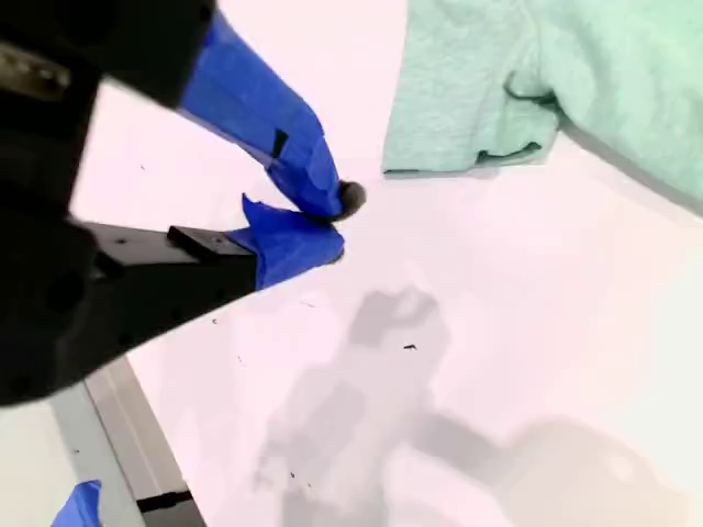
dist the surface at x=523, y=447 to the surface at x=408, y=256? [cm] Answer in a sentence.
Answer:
distance from the surface at x=523, y=447 to the surface at x=408, y=256 is roughly 8 cm
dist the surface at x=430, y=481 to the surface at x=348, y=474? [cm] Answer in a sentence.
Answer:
distance from the surface at x=430, y=481 to the surface at x=348, y=474 is roughly 3 cm
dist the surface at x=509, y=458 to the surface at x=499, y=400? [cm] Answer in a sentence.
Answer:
distance from the surface at x=509, y=458 to the surface at x=499, y=400 is roughly 2 cm
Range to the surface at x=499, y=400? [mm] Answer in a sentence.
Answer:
The estimated depth of the surface at x=499, y=400 from the camera is 153 mm.
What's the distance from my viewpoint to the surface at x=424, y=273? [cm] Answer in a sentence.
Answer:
The distance between the lens and the surface at x=424, y=273 is 18 cm.
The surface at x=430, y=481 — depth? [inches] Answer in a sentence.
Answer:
The depth of the surface at x=430, y=481 is 6 in.
